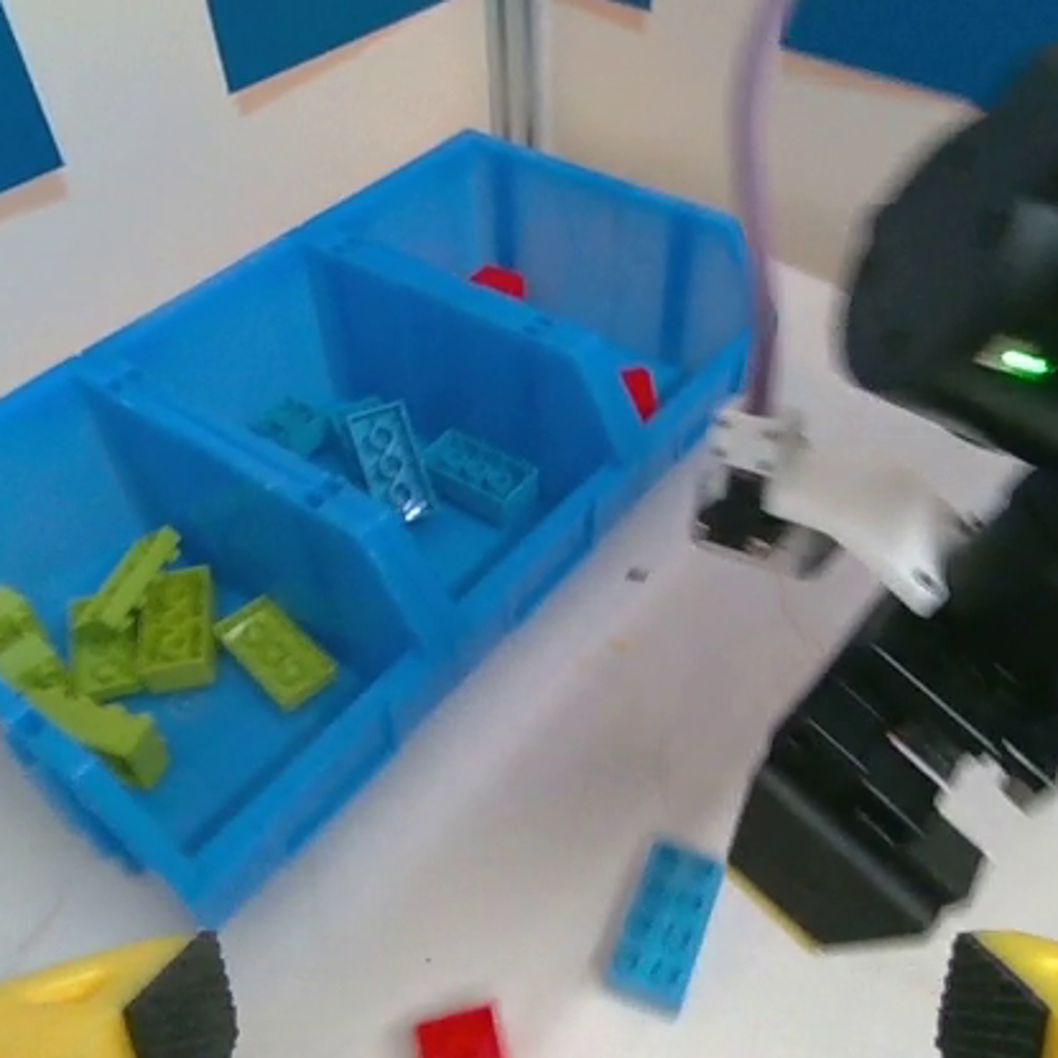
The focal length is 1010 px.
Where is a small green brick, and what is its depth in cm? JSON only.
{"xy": [261, 636], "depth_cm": 49.8}
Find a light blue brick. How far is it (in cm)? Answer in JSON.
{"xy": [656, 949], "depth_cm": 39.2}
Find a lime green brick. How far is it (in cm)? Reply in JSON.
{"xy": [100, 656], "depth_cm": 48.9}
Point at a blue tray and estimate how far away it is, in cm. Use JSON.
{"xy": [131, 439], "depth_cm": 48.6}
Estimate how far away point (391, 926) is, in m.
0.418
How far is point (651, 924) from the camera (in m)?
0.398
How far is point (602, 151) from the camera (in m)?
0.848
